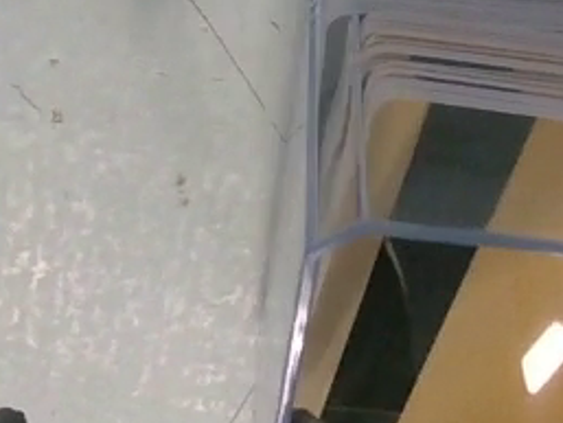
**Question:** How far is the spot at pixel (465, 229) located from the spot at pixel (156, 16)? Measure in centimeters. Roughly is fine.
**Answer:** Around 6 cm.

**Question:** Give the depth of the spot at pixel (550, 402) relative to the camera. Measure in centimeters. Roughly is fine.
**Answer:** Around 15 cm.

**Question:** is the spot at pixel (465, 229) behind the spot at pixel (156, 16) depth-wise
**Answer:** No.

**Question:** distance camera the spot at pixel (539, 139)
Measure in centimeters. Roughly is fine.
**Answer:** Around 12 cm.

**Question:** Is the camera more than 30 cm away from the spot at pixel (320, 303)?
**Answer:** No.

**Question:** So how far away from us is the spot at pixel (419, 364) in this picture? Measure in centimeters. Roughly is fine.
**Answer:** Around 15 cm.

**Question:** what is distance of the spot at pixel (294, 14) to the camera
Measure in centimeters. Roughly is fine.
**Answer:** Around 15 cm.

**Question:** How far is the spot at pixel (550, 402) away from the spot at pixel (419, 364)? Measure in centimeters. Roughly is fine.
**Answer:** Around 2 cm.

